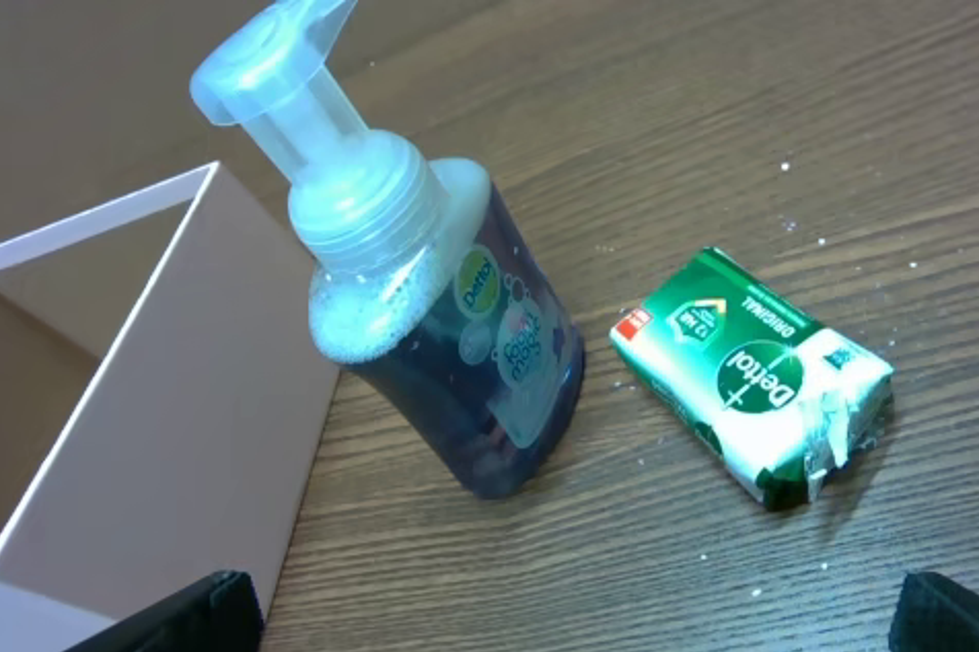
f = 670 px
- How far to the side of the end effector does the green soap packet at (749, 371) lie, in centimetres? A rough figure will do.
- Right 6 cm.
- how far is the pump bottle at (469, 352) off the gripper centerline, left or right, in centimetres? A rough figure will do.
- Left 3 cm.
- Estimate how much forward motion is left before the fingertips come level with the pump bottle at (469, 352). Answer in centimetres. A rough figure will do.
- ~12 cm.
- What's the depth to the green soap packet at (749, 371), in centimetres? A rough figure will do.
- ~21 cm.
